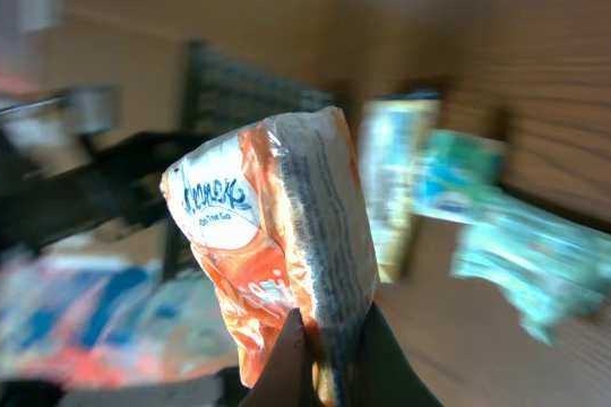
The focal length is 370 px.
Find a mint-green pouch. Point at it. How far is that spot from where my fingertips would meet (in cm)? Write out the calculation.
Where the fingertips would meet: at (324, 336), depth ≈ 9.5 cm
Mint-green pouch: at (558, 265), depth ≈ 22.0 cm
Ahead = object depth − fingertip depth = 22.0 − 9.5 = 12.5 cm
Right of the fingertips ≈ 14.1 cm
Down from the fingertips ≈ 0.3 cm
Total distance = √(ahead² + right² + down²) = √(12.5² + 14.1² + 0.3²) = 18.8 cm
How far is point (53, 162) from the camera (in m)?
0.337
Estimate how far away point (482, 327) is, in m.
0.304
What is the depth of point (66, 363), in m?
1.000
